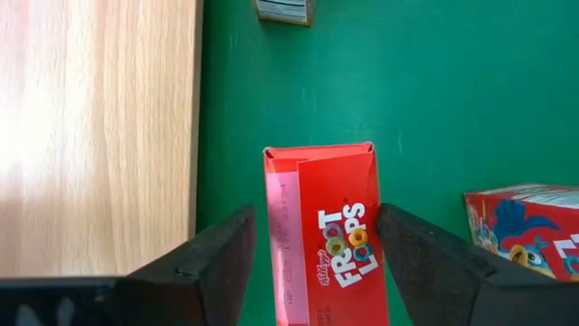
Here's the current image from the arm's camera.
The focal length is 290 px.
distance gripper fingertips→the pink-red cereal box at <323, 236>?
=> 0.6 inches
